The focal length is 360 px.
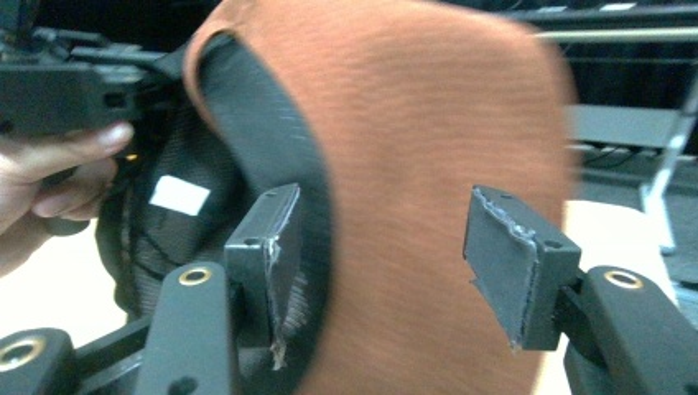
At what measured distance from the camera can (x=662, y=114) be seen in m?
1.38

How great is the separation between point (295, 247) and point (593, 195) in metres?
1.89

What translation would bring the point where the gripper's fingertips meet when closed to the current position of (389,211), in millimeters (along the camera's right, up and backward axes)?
(9, 0, -42)

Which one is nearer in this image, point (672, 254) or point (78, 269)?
point (78, 269)

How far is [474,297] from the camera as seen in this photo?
0.503 feet

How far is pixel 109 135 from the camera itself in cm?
17.0

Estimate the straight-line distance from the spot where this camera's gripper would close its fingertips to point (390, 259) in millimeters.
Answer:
49

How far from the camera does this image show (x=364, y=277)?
0.16 metres

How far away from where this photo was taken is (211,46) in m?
0.17

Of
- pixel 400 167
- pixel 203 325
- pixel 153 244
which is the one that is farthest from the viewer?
pixel 153 244

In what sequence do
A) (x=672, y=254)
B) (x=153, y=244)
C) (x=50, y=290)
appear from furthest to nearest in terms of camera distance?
1. (x=672, y=254)
2. (x=50, y=290)
3. (x=153, y=244)

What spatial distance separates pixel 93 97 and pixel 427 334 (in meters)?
0.18

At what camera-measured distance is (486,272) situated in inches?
3.68

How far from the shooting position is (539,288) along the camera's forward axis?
0.239 feet

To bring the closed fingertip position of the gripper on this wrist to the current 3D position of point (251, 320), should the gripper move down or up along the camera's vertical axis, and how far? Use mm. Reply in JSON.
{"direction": "down", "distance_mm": 20}

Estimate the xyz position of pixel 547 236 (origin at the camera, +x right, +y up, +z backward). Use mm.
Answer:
(42, -8, -75)

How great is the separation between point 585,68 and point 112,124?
1919 millimetres

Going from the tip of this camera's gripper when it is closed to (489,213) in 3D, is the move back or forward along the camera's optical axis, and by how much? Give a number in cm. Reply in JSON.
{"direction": "back", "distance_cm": 2.1}

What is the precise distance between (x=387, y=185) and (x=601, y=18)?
1.23 metres

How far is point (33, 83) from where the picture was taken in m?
0.15

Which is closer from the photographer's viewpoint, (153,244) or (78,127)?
(78,127)

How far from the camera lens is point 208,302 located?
0.06 metres

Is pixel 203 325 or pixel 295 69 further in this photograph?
pixel 295 69

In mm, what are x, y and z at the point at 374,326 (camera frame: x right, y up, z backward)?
(12, -57, -158)

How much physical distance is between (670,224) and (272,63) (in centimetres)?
177.6

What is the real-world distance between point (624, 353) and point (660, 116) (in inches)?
71.38

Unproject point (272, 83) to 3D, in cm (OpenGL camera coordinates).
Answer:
(-3.4, 5.1, -16.0)
